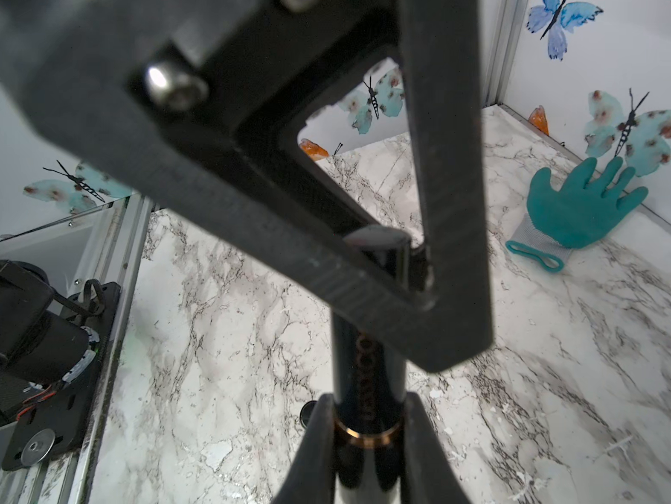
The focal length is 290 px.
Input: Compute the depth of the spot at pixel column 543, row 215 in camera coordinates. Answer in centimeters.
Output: 36.2 centimetres
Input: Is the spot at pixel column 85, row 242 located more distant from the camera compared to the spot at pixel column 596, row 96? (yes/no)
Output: Yes
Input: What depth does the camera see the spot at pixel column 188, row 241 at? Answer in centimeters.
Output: 48.5 centimetres
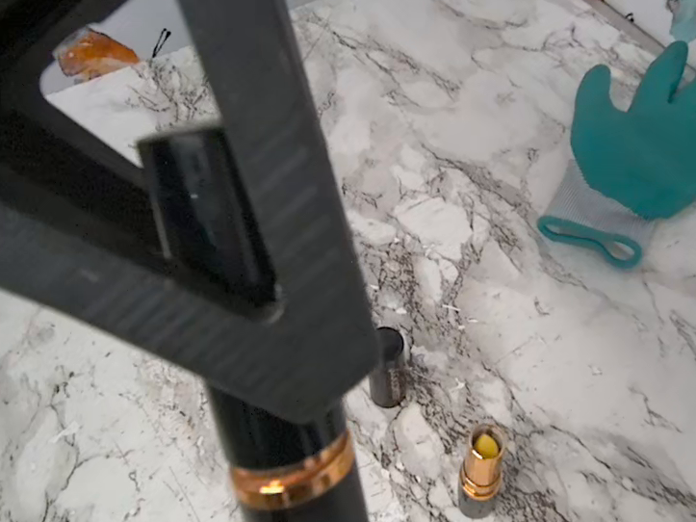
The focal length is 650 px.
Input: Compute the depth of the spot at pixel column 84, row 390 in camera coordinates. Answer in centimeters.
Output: 37.3 centimetres
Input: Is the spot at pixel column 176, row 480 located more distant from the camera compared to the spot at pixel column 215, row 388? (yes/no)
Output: Yes
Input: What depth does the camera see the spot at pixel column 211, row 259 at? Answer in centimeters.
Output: 8.2 centimetres
